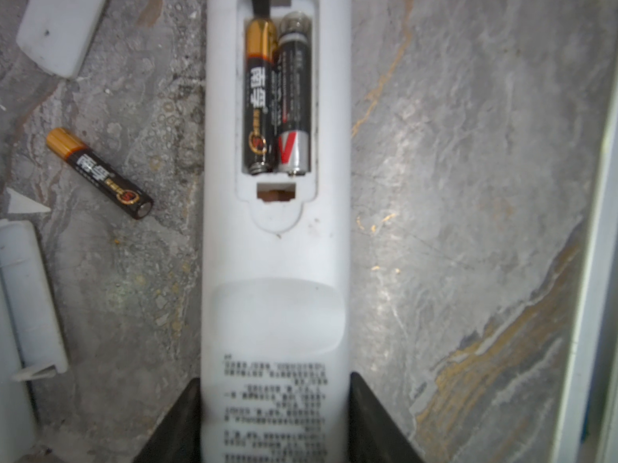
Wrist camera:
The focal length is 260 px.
[request] What's the range from the camera to the marble table at (475, 200) (cm)? Number only.
[reply] 11.0
[request] Of the remote control at (273, 257) and the surface at (378, 169), which is a longer way from the camera?
[reply] surface at (378, 169)
[request] Is the surface at (414, 248) in front of the surface at (248, 289), as seen from the camera? Yes or no?
[reply] No
[request] Quick one: depth of the surface at (142, 269) (cm)? Number only.
[reply] 10.0
